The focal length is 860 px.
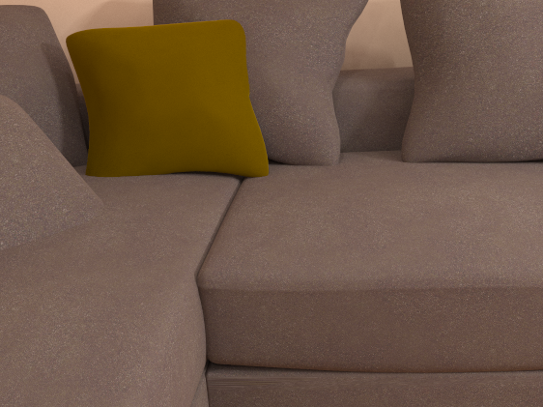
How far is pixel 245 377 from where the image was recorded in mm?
1963

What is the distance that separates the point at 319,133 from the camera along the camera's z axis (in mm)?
2581

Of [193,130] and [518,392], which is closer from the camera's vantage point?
[518,392]

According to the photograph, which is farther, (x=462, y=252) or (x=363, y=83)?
(x=363, y=83)

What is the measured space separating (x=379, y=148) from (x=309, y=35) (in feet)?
1.42

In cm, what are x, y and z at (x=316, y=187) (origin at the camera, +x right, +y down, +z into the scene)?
(12, -5, 235)

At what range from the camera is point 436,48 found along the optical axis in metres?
2.52

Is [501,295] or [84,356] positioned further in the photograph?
[501,295]

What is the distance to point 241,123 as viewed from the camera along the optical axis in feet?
8.33

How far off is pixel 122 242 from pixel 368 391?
0.67 m

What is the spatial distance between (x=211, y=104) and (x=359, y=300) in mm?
902

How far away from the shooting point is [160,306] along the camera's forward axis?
68.5 inches

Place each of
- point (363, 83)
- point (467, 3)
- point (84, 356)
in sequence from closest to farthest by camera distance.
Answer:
point (84, 356), point (467, 3), point (363, 83)

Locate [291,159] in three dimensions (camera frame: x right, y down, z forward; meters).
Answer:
(0.06, -0.13, 2.62)

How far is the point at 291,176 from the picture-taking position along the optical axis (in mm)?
2504

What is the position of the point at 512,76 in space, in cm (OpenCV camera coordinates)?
(67, -35, 239)

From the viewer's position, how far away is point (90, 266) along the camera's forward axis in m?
1.91

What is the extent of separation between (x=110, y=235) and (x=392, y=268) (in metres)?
0.69

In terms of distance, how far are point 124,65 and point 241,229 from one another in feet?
2.41

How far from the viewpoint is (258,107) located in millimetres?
2610

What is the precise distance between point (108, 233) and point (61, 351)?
1.82ft

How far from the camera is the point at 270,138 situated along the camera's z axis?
2.62 meters

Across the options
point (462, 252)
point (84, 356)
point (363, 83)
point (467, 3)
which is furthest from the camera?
point (363, 83)
